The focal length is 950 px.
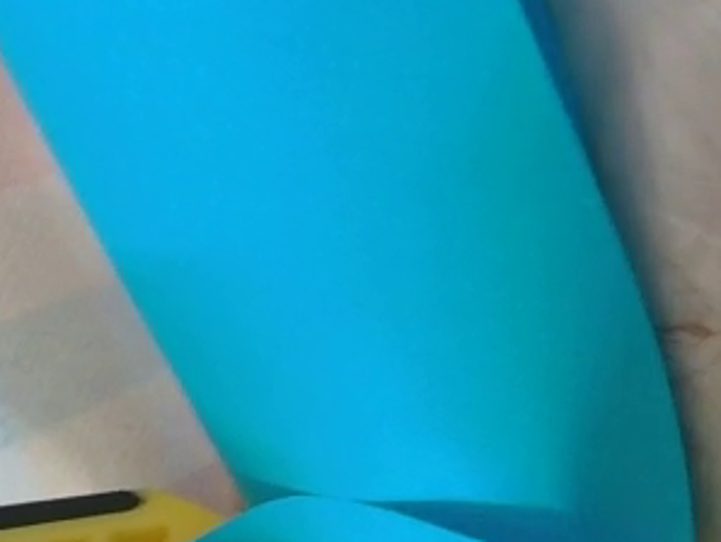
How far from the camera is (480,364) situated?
9.6 cm

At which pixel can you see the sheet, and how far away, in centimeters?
(289, 153), 10.6 centimeters

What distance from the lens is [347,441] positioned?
12.5cm

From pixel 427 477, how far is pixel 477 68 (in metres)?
0.05

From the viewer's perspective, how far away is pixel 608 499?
0.09 m

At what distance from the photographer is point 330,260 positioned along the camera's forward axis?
0.11 m

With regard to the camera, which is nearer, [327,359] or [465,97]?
[465,97]

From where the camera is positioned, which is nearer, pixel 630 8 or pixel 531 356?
pixel 630 8

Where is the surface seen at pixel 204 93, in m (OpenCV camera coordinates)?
(-0.018, -0.021, 0.113)

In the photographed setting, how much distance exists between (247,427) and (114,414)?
0.269ft

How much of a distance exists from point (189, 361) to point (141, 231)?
0.02 metres

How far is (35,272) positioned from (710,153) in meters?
0.19

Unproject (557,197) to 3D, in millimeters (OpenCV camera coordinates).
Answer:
(17, -6, 79)

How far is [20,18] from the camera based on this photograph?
14.4 centimetres

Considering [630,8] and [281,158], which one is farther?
[281,158]

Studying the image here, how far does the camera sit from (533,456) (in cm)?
9.6

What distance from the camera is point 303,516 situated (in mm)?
141

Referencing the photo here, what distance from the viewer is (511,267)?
0.09 meters
